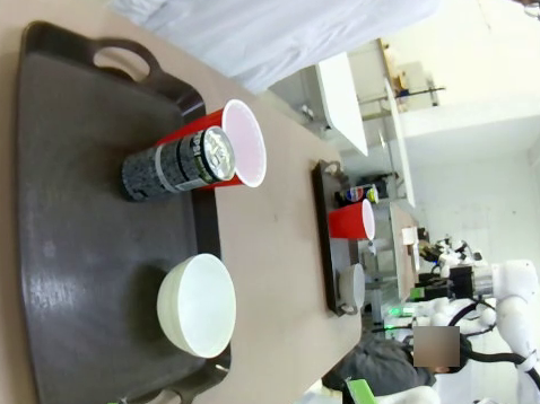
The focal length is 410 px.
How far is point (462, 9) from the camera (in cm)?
328.5
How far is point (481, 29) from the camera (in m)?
3.205
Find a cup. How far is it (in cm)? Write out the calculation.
Location: (351, 221)
Edges: (351, 204), (351, 238)
Size in pixels = 238 - 204 = 34 px
Physical size ≈ 8.6 cm
Depth = focal length * physical size / size in pixels = 410 * 8.6 / 34 = 103.7 cm
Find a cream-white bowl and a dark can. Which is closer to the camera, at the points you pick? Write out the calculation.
Cream-white bowl: at (196, 297), depth ≈ 42.0 cm
Dark can: at (199, 159), depth ≈ 35.3 cm
Depths: 35.3 < 42.0
Answer: dark can
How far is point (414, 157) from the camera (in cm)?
430.1
